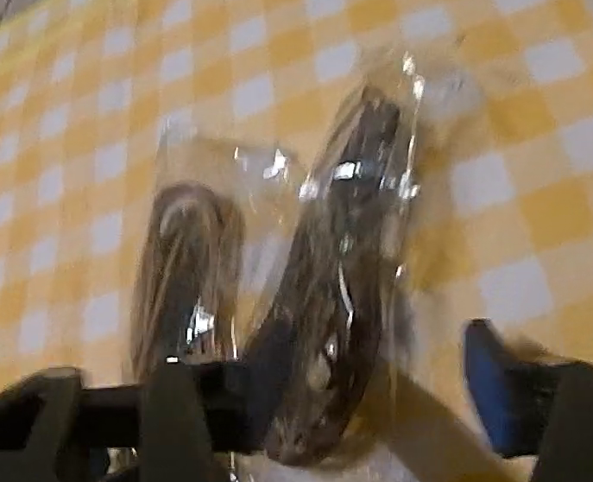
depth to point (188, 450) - 73 millimetres.
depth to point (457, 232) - 194 millimetres.
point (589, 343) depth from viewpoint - 161 millimetres.
